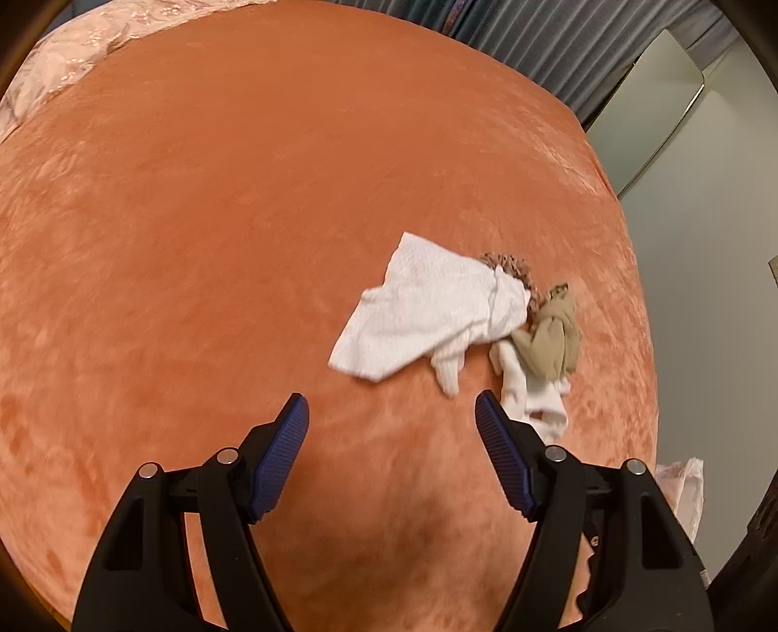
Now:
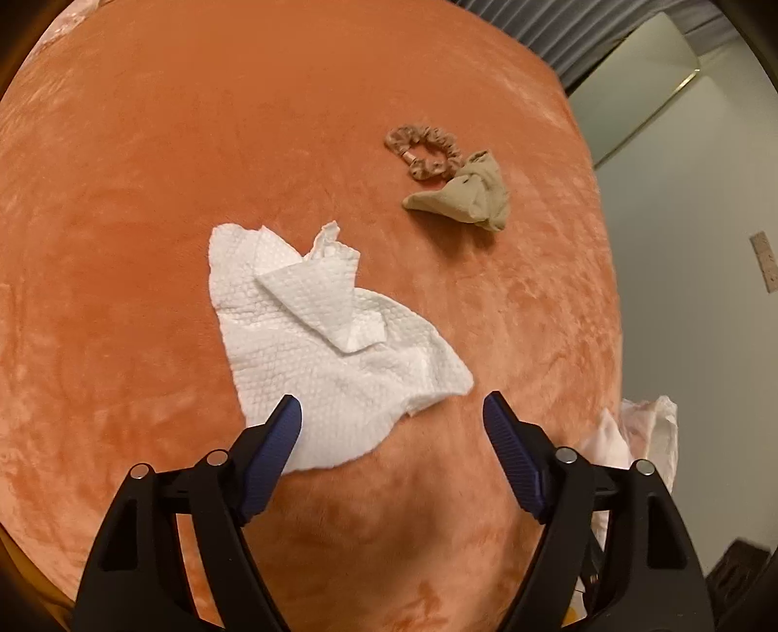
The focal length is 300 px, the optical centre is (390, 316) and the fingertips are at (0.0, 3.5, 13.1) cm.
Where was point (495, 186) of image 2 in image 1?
[573, 331]
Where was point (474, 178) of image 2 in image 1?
[556, 324]
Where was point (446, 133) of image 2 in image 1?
[521, 262]
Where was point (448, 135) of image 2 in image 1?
[524, 264]
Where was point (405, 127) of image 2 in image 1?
[484, 258]
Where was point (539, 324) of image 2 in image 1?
[597, 440]
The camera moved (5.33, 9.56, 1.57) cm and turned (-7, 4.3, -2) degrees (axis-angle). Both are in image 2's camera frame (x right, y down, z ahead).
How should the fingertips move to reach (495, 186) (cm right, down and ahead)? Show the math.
Same point in image 1: (573, 331)
Lens distortion: too large to triangulate
Estimated depth: about 21.8 cm
Right of the camera: about 8.6 cm
Down from the camera: about -10.5 cm
From the fingertips = (right, down, depth) - fingertips = (8.6, -10.5, 21.8) - (0.0, 3.5, 13.1) = (8.6, -14.0, 8.7) cm
Would closing now pinch that exact spot? no
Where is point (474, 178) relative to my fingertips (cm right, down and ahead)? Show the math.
Same point in image 1: (556, 324)
Lens distortion: too large to triangulate
Estimated depth: about 20.9 cm
Right of the camera: about 6.6 cm
Down from the camera: about -10.7 cm
From the fingertips = (right, down, depth) - fingertips = (6.6, -10.7, 20.9) - (0.0, 3.5, 13.1) = (6.6, -14.2, 7.8) cm
Would closing now pinch that exact spot? no
